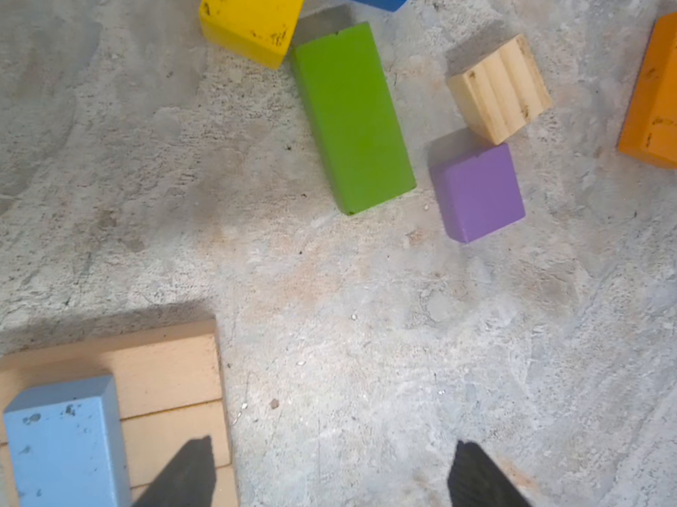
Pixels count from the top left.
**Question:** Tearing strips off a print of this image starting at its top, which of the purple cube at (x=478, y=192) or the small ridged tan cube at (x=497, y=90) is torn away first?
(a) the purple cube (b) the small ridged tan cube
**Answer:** b

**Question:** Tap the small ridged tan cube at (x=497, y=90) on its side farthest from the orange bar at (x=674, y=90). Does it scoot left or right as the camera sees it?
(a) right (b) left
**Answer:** a

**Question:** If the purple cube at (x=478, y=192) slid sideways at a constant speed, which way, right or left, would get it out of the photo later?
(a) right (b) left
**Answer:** b

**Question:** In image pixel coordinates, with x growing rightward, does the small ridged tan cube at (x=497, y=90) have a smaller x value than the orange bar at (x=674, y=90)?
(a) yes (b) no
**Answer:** a

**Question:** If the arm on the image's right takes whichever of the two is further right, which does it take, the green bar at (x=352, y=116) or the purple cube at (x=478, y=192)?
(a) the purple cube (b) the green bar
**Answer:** a

